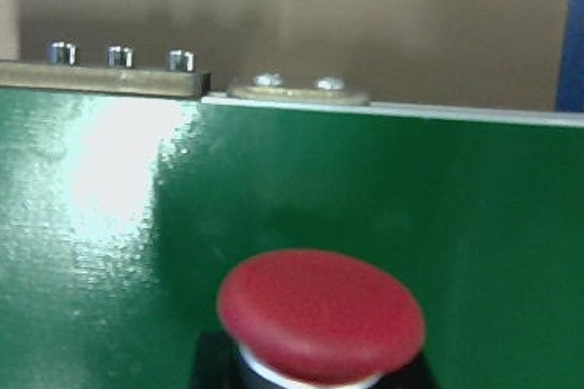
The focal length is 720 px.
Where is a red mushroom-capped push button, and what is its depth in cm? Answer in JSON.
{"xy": [320, 316], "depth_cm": 12.4}
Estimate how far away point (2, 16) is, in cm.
23.7
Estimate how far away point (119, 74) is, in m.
0.168
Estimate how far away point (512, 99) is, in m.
0.235
